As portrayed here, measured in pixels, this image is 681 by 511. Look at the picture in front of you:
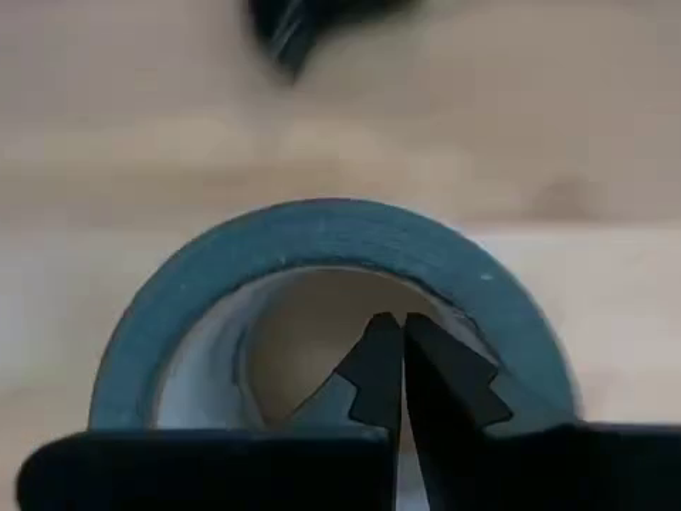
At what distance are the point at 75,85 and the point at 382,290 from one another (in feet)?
0.45

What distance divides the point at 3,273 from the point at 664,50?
0.26 meters

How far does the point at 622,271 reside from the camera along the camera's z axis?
162 millimetres

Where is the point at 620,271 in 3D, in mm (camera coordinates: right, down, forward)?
(102, 6, 162)

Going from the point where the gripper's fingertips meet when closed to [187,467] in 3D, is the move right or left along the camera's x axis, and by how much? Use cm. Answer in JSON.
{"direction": "left", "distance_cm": 2.7}

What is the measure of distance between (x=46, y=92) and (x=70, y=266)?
0.215ft

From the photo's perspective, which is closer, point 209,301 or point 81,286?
point 209,301

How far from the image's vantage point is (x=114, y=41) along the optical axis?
17.5 cm

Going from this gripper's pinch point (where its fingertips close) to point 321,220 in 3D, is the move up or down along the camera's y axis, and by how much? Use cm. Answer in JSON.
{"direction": "up", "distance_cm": 2.7}

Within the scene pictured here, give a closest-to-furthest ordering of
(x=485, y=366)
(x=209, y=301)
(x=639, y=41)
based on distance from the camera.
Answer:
(x=485, y=366)
(x=209, y=301)
(x=639, y=41)

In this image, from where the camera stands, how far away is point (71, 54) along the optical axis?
17.6cm

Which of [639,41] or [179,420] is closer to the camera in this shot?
[179,420]

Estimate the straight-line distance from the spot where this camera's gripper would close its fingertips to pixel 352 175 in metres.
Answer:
0.08

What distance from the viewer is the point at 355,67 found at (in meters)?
0.17

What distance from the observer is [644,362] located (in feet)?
0.53

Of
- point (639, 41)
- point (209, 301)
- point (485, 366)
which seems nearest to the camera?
point (485, 366)

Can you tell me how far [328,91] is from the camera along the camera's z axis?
0.17m

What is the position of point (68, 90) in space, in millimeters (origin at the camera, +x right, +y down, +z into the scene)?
(-102, -62, 177)

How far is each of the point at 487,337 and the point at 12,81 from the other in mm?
193

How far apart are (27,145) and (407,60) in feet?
0.48

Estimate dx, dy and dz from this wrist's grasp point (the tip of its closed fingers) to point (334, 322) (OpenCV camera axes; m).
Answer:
(-0.018, 0.005, 0.058)

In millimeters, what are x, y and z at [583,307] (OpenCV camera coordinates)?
(89, 19, 163)

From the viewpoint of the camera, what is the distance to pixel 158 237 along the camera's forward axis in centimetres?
17.4

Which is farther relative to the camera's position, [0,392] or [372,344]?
[0,392]

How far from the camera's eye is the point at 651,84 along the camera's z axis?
161mm

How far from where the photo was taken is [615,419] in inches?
6.38

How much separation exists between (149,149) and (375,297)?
3.94 inches
